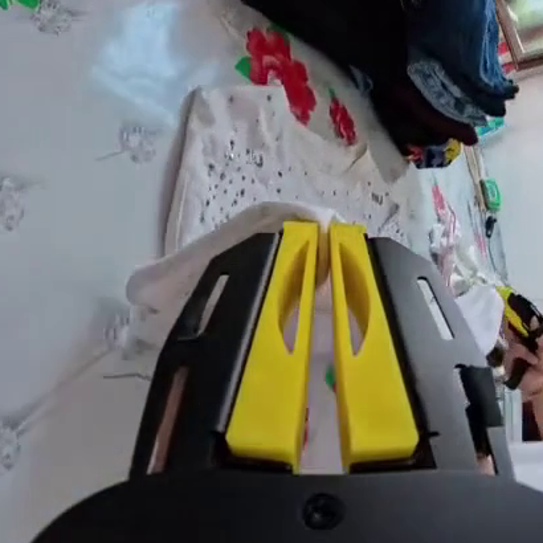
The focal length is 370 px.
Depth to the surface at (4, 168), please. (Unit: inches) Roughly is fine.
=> Approximately 8 in.
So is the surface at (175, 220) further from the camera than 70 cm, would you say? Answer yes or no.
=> No.
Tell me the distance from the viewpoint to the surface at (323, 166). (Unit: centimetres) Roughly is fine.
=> Approximately 53 cm.
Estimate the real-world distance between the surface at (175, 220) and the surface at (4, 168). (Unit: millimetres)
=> Approximately 143 mm.
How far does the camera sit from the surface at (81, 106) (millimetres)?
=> Approximately 258 mm.
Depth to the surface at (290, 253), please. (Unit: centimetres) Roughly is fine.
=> Approximately 11 cm.
